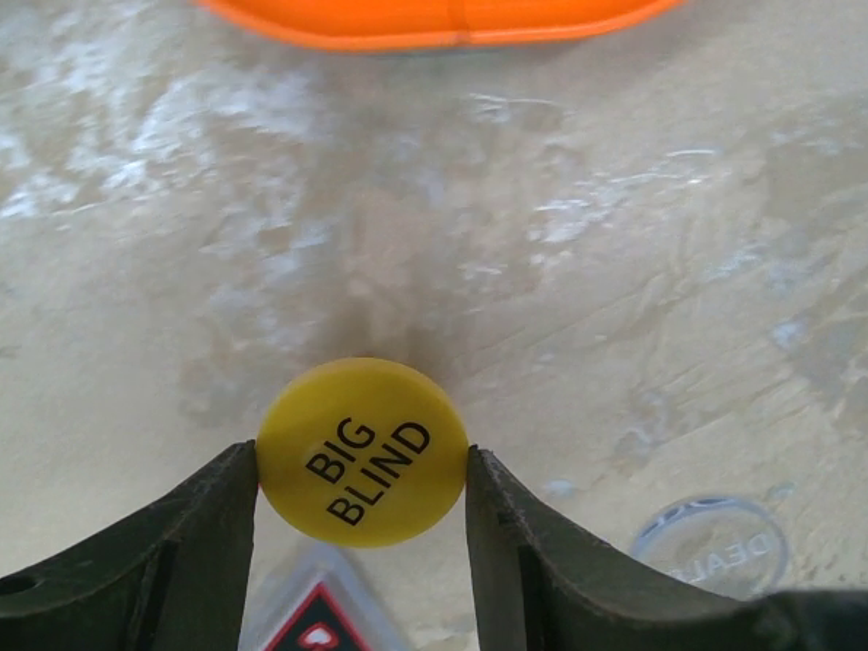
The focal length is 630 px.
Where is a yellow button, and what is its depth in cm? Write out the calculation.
Position in the image: (361, 441)
Opposite edges: (257, 452), (467, 452)
Span in pixels = 467 − 257 = 210 px
Actual span ≈ 4.8 cm
Depth = focal length × actual span / span in pixels = 630 × 4.8 / 210 = 14.4 cm
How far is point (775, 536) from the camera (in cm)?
19.8
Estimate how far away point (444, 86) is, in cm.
14.4
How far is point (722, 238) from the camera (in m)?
0.160
